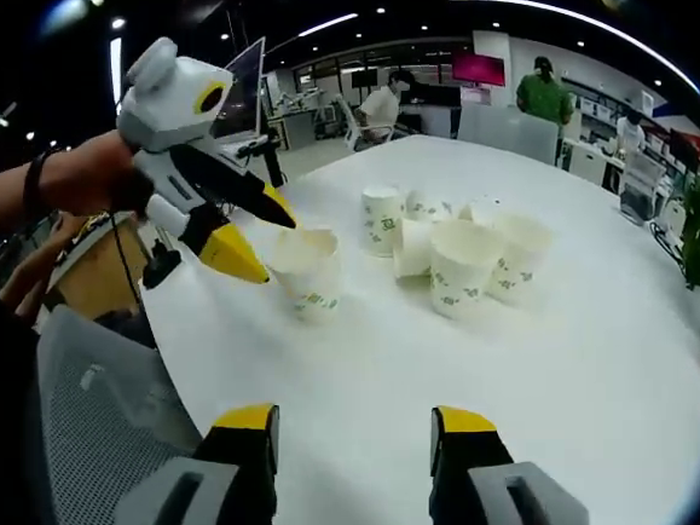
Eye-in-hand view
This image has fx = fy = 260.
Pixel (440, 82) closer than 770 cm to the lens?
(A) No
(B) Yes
B
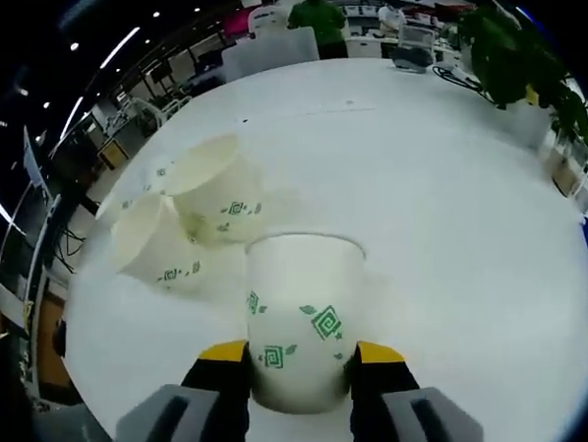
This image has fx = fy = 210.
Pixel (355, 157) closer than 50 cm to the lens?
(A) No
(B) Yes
B
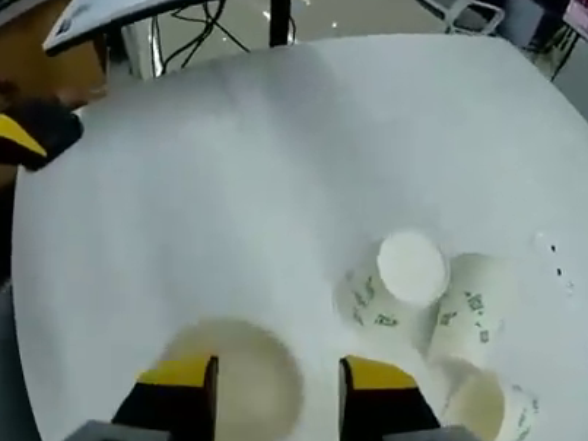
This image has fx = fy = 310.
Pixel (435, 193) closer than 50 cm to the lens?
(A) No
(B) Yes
B
